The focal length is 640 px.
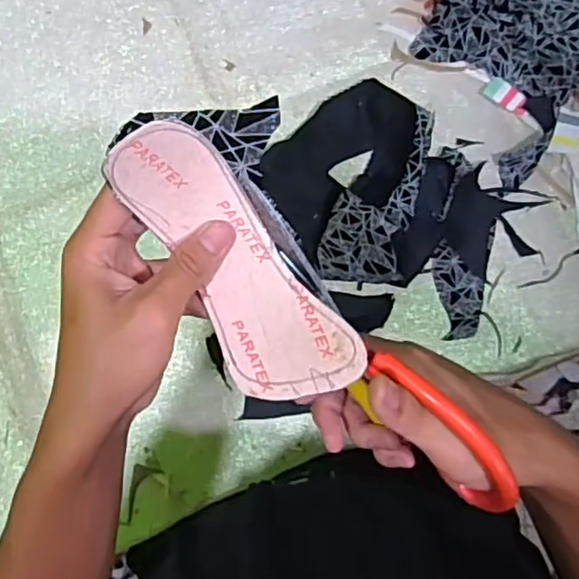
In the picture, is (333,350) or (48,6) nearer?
(333,350)

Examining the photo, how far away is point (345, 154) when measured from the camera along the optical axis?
627 millimetres

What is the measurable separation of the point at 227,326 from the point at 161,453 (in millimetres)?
308

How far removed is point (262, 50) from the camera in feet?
2.054

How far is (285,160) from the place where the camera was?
615mm

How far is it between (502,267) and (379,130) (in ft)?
0.566

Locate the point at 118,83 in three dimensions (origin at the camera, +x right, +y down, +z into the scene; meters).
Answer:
(-0.178, -0.214, 0.625)

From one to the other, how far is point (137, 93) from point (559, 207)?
1.417 feet

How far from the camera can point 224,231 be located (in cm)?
31.9

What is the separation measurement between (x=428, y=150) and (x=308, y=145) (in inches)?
4.66

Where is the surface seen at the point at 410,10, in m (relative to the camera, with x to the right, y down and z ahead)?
(0.126, -0.289, 0.634)

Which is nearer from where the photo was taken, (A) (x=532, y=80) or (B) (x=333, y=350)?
(B) (x=333, y=350)

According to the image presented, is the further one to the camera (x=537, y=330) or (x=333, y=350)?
(x=537, y=330)

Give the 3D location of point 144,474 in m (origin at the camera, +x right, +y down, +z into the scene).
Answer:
(-0.132, 0.162, 0.600)

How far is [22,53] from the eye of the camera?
610 millimetres

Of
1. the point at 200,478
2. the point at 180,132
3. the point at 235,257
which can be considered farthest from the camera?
the point at 200,478

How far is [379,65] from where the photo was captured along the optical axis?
63.0 centimetres

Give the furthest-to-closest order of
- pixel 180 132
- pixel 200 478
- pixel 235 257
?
pixel 200 478 > pixel 235 257 > pixel 180 132

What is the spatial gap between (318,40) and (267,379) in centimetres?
42.1

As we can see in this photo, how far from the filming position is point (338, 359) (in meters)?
0.308

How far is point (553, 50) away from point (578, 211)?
15.6cm

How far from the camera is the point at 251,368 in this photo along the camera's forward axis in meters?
0.333

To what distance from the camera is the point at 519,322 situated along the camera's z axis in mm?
623
